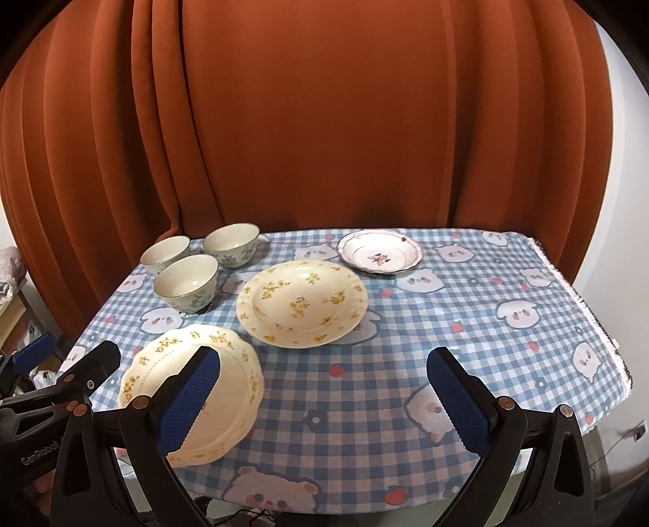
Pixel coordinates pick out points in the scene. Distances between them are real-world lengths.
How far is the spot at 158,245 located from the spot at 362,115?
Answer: It comes to 55.3 cm.
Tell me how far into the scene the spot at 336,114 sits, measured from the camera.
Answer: Close to 45.6 cm.
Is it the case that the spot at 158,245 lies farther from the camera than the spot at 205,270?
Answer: yes
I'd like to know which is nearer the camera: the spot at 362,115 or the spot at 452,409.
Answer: The nearer one is the spot at 452,409.
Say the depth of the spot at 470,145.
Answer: The spot at 470,145 sits about 48.2 cm away.
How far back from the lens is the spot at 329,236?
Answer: It's roughly 61.7 cm from the lens.
